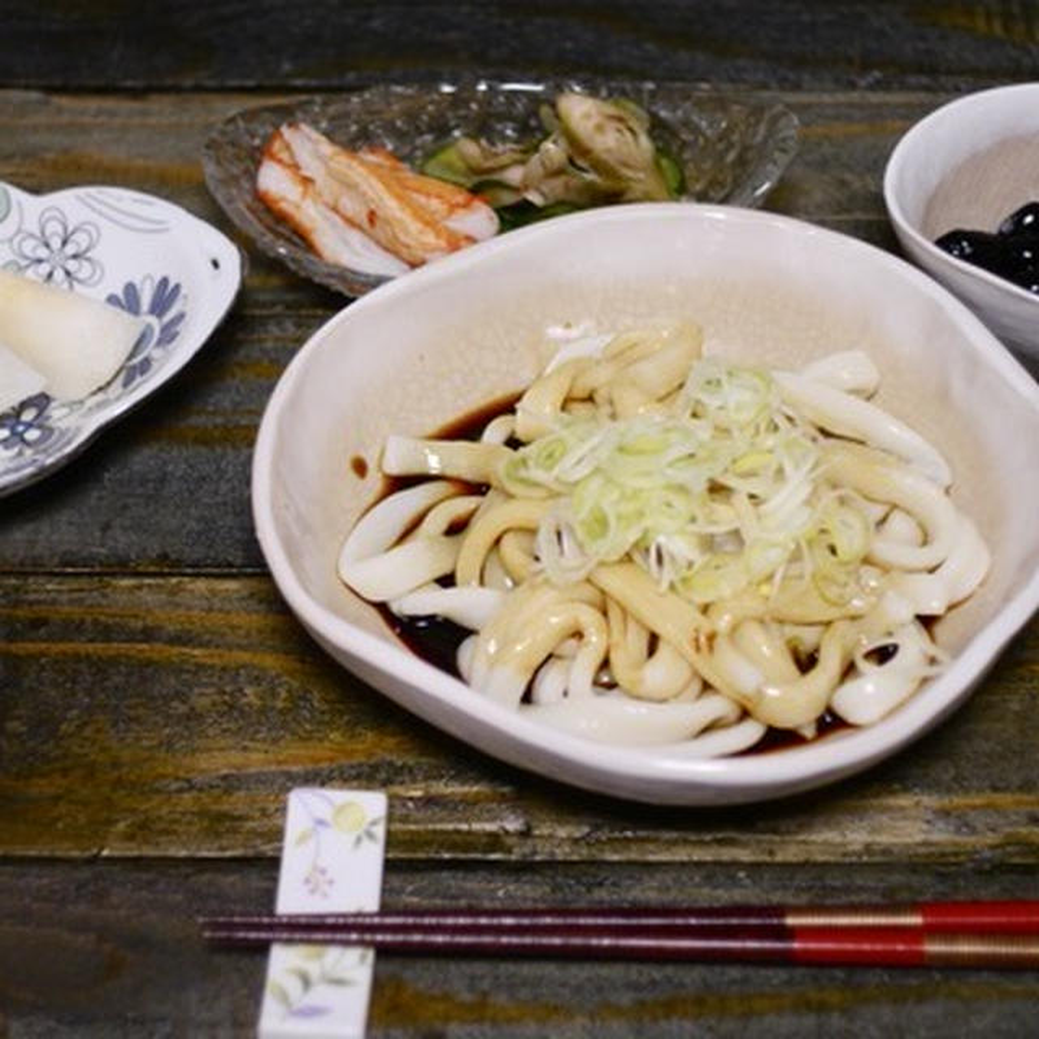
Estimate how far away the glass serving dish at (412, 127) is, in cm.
70.0
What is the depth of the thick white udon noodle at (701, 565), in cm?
52.6
